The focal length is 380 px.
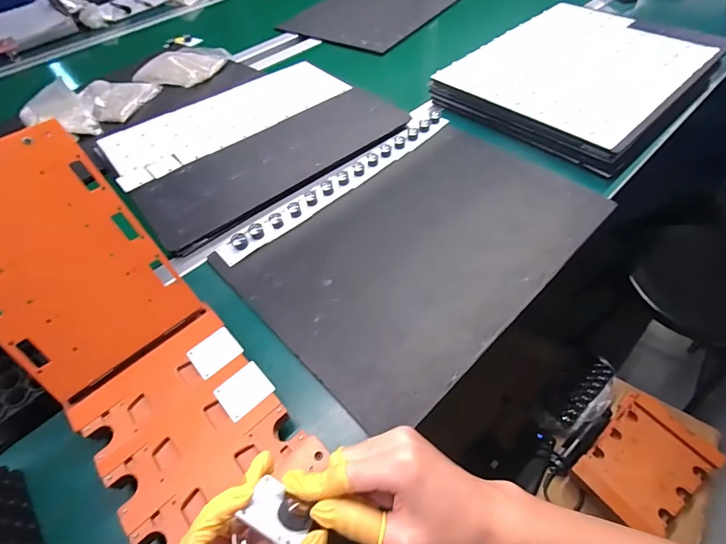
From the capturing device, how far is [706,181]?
112.4cm

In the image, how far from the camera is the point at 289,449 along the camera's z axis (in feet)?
1.164

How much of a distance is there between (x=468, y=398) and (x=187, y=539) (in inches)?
34.71

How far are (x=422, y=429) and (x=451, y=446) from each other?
0.282ft

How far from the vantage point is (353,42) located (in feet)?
3.168

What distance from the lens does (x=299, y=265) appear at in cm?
51.6

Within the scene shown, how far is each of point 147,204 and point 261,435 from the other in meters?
0.435

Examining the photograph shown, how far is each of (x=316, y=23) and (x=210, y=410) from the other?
1033 mm

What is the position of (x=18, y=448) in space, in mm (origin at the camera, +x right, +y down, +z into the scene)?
(-364, 186, 399)

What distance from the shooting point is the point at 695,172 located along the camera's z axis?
3.727 feet

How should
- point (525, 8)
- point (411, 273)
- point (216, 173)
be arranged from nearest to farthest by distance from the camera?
1. point (411, 273)
2. point (216, 173)
3. point (525, 8)

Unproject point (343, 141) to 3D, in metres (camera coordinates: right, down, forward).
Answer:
(-0.035, -0.233, 0.672)

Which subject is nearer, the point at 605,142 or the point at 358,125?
the point at 605,142

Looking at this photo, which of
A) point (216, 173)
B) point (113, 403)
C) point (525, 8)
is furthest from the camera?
point (525, 8)

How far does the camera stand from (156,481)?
344 mm

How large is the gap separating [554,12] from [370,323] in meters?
0.883

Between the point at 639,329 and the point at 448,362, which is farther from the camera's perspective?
the point at 639,329

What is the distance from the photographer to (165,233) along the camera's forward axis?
0.559 metres

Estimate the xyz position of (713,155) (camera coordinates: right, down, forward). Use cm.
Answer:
(101.6, -33.7, 109.5)

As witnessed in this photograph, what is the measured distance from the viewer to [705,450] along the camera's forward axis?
766 mm

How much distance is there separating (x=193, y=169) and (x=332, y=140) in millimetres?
245

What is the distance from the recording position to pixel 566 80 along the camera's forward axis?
687mm

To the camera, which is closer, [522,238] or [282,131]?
[522,238]
